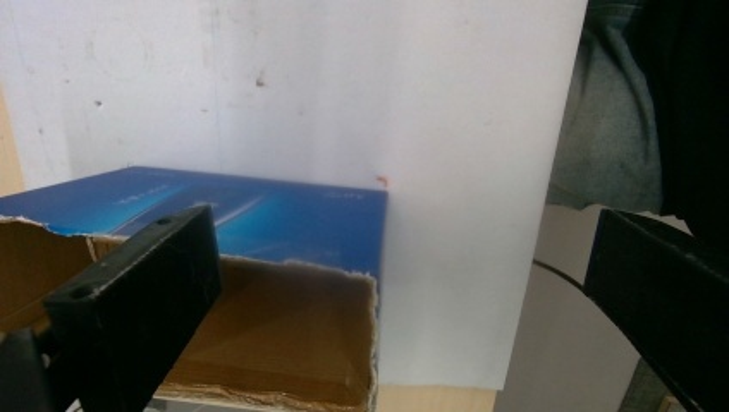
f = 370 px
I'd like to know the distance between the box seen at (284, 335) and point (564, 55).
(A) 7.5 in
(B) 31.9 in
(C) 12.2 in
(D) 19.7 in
(C) 12.2 in
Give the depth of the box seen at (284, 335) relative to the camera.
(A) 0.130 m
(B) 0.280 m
(B) 0.280 m
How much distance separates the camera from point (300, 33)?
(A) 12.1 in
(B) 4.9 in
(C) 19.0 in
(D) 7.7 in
(A) 12.1 in
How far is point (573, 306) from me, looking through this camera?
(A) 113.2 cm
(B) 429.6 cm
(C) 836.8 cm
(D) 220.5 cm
(A) 113.2 cm
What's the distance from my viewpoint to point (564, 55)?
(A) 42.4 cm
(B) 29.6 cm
(B) 29.6 cm
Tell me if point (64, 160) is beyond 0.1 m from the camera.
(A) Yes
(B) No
(A) Yes
